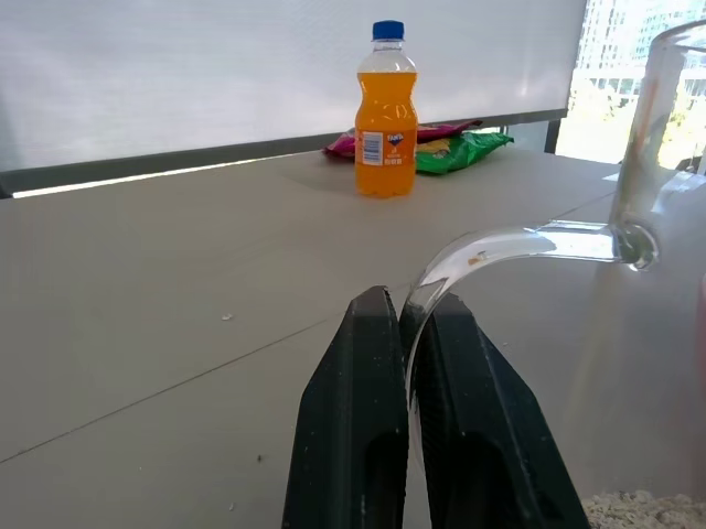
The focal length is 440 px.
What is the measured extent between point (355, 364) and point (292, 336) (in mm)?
162

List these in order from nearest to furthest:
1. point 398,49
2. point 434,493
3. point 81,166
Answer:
point 434,493 → point 398,49 → point 81,166

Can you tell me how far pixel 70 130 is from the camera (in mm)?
573

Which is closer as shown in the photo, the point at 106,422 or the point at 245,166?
the point at 106,422

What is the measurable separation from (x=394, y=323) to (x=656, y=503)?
13.0cm

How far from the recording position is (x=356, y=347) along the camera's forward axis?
6.9cm

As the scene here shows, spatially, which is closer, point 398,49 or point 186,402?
point 186,402

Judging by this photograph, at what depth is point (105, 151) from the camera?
607 millimetres

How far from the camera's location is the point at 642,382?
181 millimetres

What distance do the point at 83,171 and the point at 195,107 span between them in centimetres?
19.1

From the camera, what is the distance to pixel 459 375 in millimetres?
66

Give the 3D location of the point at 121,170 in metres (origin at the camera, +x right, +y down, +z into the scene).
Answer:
(-0.333, -0.139, 0.622)

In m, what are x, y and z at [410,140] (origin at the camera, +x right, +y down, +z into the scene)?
(0.058, -0.128, 0.441)

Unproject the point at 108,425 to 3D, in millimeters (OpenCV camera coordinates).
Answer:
(-95, 62, 167)

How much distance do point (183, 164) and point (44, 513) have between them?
24.32 inches

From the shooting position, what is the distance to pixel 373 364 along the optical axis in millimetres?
66

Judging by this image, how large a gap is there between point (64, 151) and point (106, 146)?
0.171 ft

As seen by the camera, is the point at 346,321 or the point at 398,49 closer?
the point at 346,321

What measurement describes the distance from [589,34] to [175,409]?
1623 mm

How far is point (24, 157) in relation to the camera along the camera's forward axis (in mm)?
551

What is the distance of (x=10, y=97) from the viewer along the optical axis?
526mm

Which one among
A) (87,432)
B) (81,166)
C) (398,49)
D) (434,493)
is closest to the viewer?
(434,493)

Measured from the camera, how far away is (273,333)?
0.745ft
